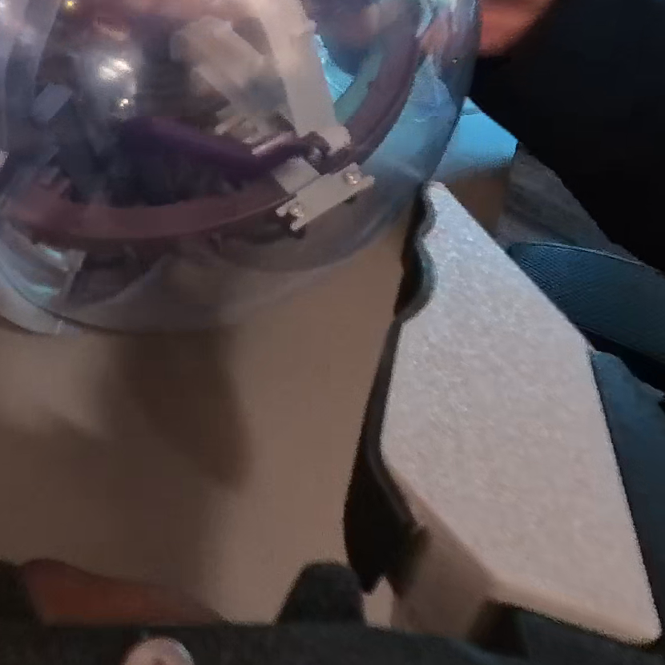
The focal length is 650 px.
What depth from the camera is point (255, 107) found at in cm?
10.8

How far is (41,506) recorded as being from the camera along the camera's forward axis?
6.58 inches

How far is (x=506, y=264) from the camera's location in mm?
111

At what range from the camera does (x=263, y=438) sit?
21.0cm

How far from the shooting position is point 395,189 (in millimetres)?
136

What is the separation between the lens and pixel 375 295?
26.8 cm

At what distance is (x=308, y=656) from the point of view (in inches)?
2.25

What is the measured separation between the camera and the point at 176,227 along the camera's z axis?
0.113m
